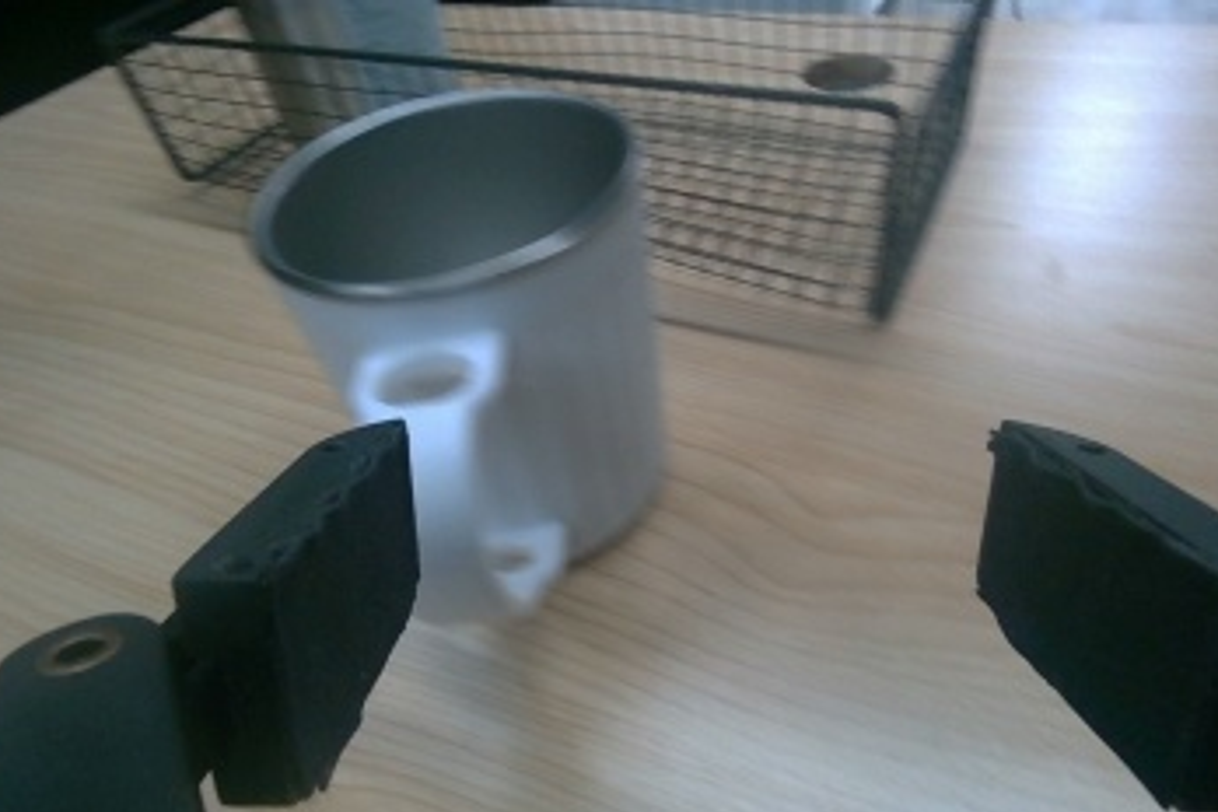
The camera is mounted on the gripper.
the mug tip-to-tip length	129 mm
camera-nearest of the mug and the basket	the mug
